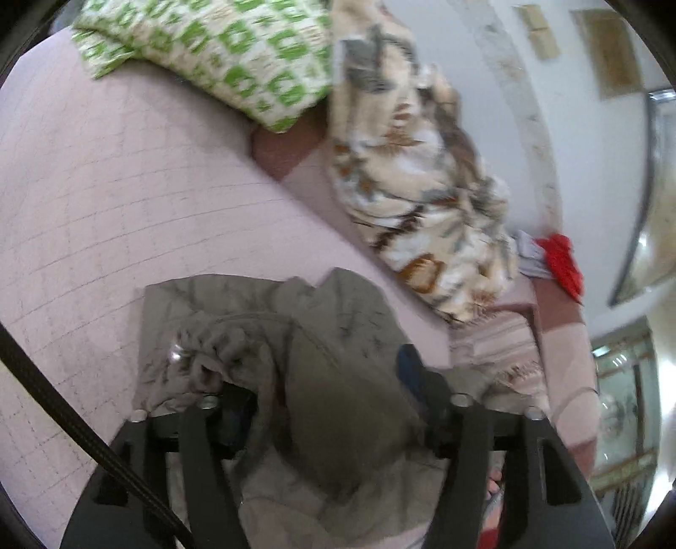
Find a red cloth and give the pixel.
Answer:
(562, 262)

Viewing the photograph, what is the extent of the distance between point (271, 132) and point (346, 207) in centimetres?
19.8

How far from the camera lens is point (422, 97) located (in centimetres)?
43.6

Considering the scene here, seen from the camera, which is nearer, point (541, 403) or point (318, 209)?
point (318, 209)

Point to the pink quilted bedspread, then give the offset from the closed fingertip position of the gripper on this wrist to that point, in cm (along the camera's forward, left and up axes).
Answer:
(127,203), offset (8.0, 23.3, 12.4)

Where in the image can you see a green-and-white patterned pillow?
[237,55]

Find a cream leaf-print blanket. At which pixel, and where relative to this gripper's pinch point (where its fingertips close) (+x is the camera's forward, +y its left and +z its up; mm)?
(414, 178), offset (334, -152, 240)

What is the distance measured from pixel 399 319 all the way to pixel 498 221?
0.48 meters

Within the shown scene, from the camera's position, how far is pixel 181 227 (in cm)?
26.5

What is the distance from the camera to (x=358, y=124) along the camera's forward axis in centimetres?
33.5

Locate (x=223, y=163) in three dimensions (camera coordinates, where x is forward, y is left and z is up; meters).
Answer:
(0.339, 0.173, 0.182)

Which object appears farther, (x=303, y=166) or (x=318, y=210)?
(x=318, y=210)

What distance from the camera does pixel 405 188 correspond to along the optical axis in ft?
1.51

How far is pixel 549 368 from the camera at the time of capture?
0.63m

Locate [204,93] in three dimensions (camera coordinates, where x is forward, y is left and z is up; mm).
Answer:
(304, 220, 315)

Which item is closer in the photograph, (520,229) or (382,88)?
(382,88)

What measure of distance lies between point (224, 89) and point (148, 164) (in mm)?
136

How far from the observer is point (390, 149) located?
423 mm

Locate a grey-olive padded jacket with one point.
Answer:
(262,321)

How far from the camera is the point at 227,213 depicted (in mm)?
328

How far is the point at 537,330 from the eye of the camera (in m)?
0.73

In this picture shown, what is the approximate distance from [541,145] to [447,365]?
81.0 centimetres
